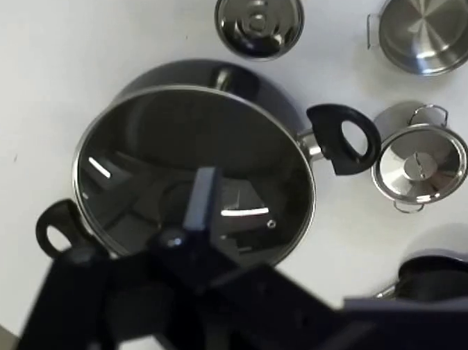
- is the small steel pot at pixel (421, 168) narrow enough for a gripper opening of 20 centimeters?
- Yes
- The small steel lid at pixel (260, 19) is the target. Which way does the small steel pot at pixel (421, 168) have to move in the image to reach it, right or left?
- Left
- To bring the small steel lid over to the small steel pot at pixel (421, 168), does the robot need to move it down or up in the image?
- Down
